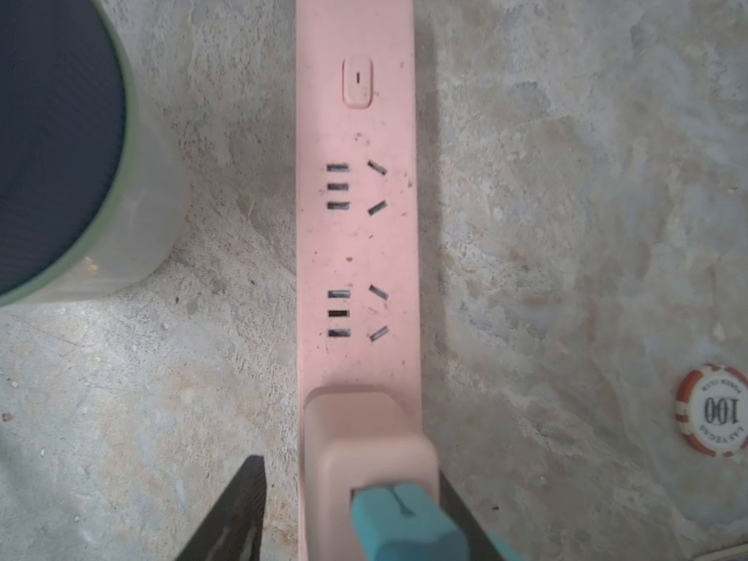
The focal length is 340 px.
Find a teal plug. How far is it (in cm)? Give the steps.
Location: (405, 527)
Endpoints: (353, 522), (454, 522)
Size in the image = 454 − 353 = 101 px
True size ≈ 1.9 cm
Distance = focal length × true size / size in the image = 340 × 1.9 / 101 = 6.4 cm
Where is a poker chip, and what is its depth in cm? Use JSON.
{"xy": [718, 409], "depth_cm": 16.0}
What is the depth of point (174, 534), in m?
0.14
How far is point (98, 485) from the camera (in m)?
0.14
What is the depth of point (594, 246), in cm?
16.2
